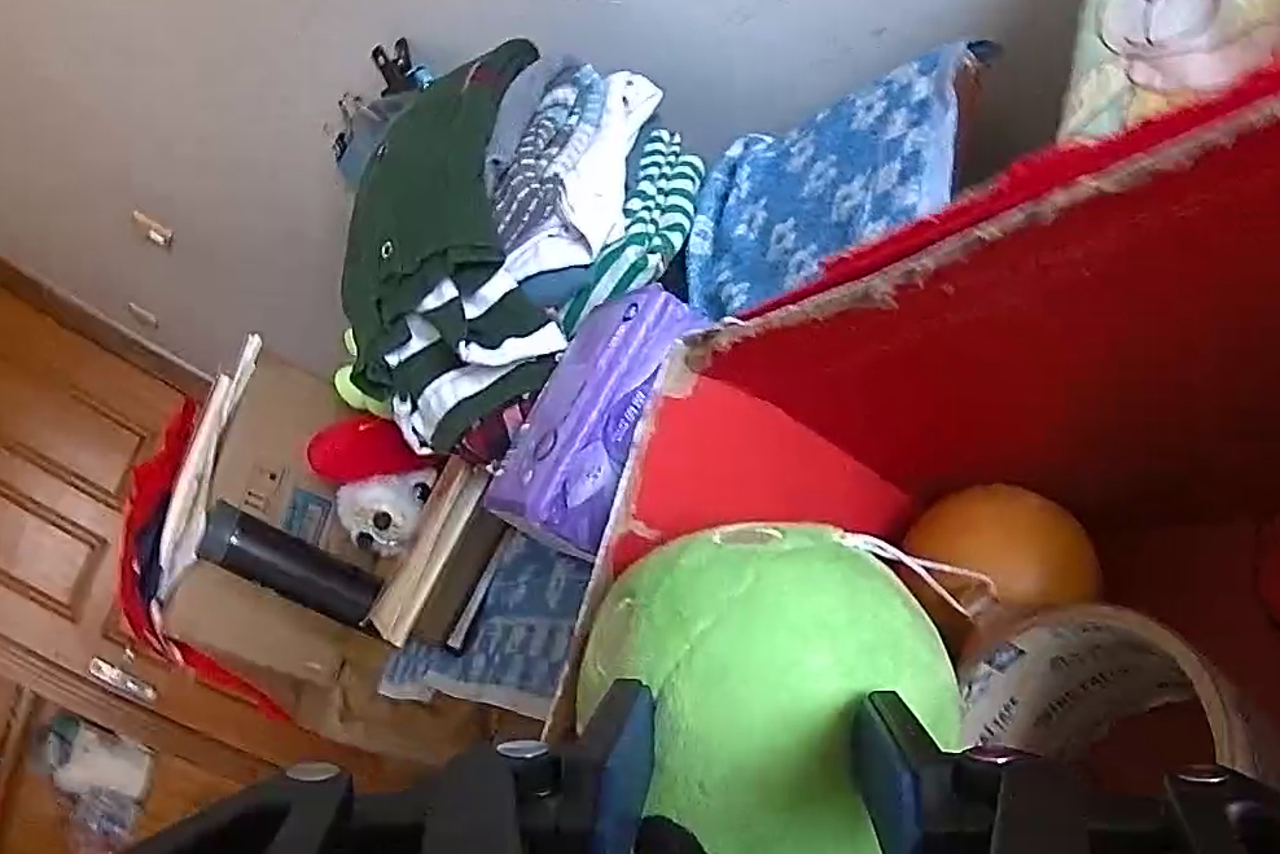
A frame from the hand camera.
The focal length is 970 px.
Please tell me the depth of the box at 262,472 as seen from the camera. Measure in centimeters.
101.4 cm.
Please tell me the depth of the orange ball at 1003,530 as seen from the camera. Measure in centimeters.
23.1 cm.
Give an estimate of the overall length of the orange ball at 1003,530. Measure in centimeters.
4.8 cm.
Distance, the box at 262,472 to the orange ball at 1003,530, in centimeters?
100.9 cm.
